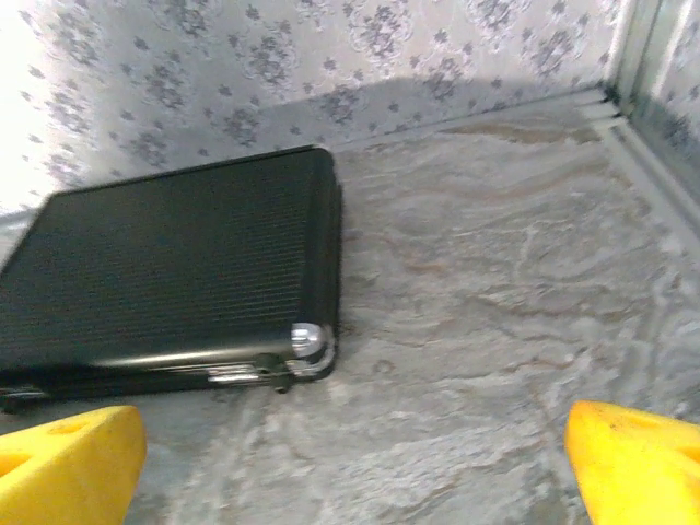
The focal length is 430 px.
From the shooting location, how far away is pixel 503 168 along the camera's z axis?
0.41m

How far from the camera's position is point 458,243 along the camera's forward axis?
361 mm

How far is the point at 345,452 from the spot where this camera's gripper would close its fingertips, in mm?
200

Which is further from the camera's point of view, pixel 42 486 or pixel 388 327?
pixel 388 327

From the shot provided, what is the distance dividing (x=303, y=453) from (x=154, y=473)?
0.11 metres

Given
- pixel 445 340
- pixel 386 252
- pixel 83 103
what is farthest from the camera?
pixel 83 103

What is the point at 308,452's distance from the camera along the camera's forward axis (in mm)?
278

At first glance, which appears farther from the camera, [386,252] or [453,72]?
[453,72]

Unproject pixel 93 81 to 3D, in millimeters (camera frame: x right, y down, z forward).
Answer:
(-268, -189, 440)

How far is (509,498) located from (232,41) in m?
0.45

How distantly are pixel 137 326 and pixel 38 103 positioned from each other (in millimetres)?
328

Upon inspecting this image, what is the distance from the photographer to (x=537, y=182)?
387 mm

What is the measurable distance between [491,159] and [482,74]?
0.11 m

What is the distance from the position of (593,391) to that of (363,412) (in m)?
0.15

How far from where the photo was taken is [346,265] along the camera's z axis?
1.221ft

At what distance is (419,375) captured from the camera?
29.5cm

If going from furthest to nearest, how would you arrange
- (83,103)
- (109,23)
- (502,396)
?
(83,103) → (109,23) → (502,396)

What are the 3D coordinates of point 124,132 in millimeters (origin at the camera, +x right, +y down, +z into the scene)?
(-260, -149, 484)

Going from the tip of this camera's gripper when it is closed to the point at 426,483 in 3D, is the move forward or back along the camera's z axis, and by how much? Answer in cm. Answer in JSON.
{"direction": "forward", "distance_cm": 15.9}

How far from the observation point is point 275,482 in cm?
27.1

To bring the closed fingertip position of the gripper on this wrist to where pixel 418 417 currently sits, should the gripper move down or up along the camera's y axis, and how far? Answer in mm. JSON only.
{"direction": "down", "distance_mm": 65}

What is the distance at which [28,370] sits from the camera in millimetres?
293

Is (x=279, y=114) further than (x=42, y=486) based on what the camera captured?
Yes

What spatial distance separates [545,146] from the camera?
41.4 centimetres

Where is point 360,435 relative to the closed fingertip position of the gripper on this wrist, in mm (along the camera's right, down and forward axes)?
(5, 78, 185)

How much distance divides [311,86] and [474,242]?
24.7 centimetres

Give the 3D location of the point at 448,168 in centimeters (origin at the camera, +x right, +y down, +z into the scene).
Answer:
(9.6, -9.3, 42.2)
